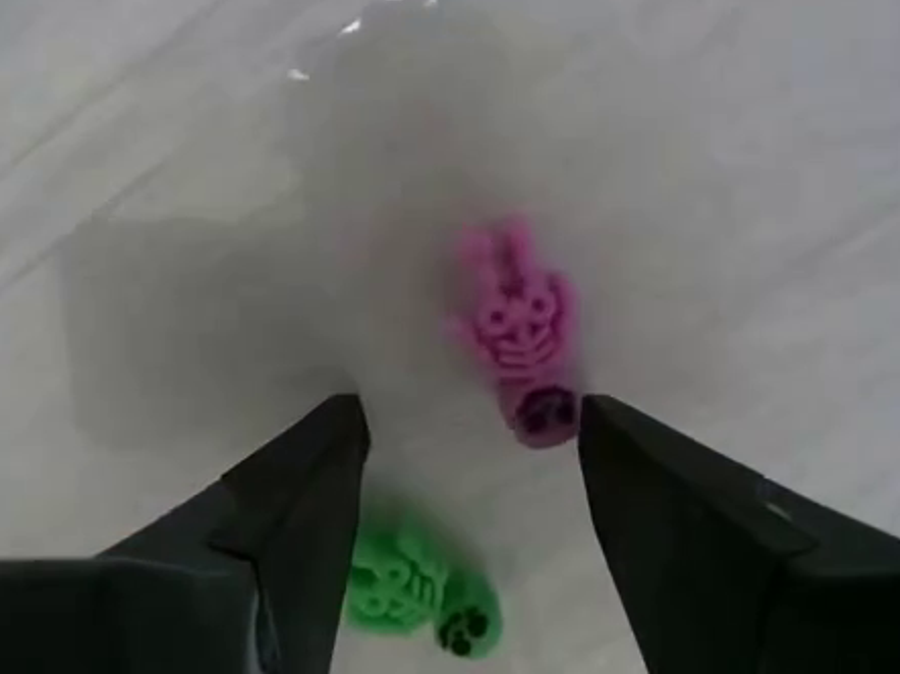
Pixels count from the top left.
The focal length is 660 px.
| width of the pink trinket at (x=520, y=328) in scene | 0.7 inches |
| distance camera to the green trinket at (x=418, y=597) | 4.1 inches |
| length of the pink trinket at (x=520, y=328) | 1.4 inches |
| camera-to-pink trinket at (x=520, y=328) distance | 3.9 inches |
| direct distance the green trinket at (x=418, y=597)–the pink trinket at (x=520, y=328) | 1.8 inches |
